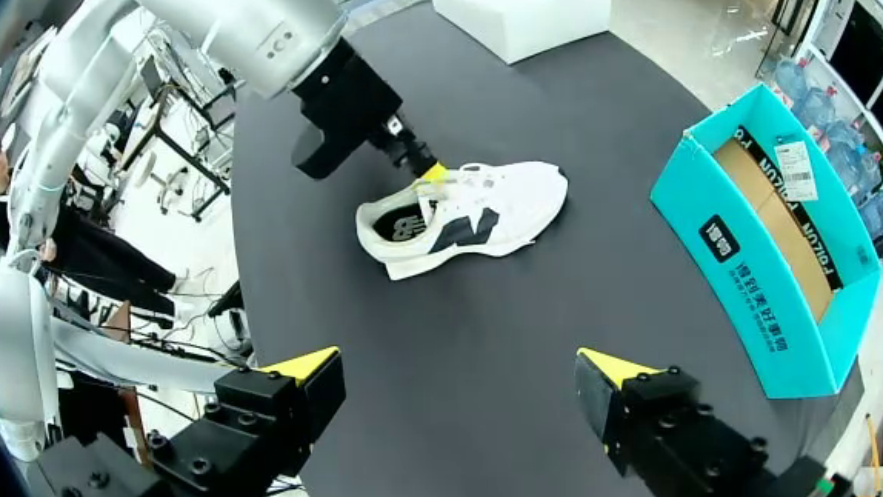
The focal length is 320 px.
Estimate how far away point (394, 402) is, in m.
0.387
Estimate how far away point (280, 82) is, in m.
0.186
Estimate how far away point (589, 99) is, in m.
0.535
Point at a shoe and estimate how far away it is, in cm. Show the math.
Position in the image: (489, 211)
Edges: (359, 238), (566, 191)
Apparent size = sqrt((566 - 359)**2 + (238 - 191)**2) = 212 px
Real size ~ 28.1 cm
Distance from the camera = focal length * real size / apparent size = 320 * 28.1 / 212 = 42.4 cm
